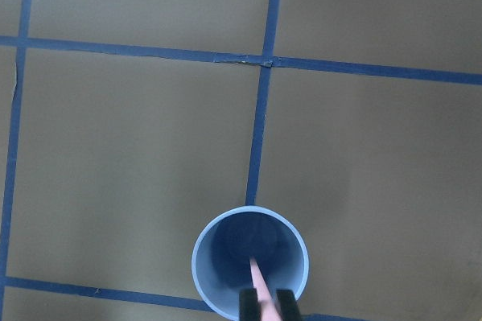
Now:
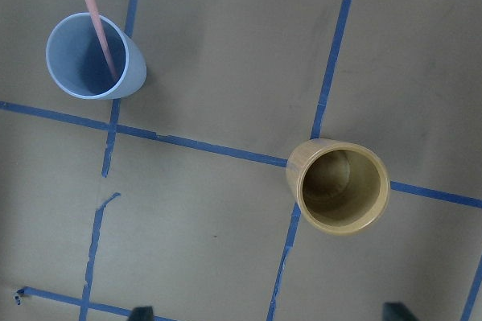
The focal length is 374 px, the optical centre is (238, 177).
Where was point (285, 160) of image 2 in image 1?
out of view
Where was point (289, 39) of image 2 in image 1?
[459, 182]
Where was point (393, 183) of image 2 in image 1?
out of view
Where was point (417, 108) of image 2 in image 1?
out of view
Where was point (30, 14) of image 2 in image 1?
[127, 178]
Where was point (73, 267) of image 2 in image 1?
out of view
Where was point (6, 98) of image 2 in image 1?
[99, 283]
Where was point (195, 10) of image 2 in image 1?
[335, 158]
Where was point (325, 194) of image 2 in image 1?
out of view
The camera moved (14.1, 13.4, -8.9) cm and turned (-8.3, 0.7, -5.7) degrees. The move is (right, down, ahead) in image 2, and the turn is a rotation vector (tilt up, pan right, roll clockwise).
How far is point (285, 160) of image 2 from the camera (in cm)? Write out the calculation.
In image 1: out of view, so can't triangulate
Depth ≈ 45.4 cm
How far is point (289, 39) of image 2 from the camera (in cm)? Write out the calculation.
In image 1: (459, 182)
Lens distortion: small
With the camera's turn undone = (459, 182) rotated by (8.3, -0.7, 5.7) degrees = (455, 150)
Shift in x = 455 - 289 = 166 px
Pixels from centre = 455 - 238 = 217 px
Depth = (focal length × move right - pixels from centre × move ahead) / shift = (374 × 14.1 - 217 × (-8.9)) / 166 = (5273.4 - (-1931.3)) / 166 = 7204.7 / 166 = 43.4 cm
